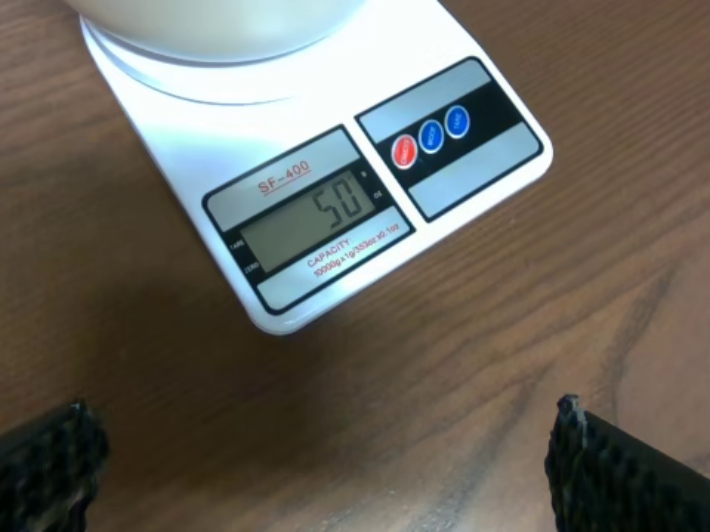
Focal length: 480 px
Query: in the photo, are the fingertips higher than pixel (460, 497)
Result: Yes.
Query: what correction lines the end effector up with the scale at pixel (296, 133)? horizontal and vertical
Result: Jog 0.5 in left and 1.4 in up.
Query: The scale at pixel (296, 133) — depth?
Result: Roughly 7.7 in from the viewpoint.
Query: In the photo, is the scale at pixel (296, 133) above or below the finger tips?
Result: In the photo, the scale at pixel (296, 133) is above the finger tips.
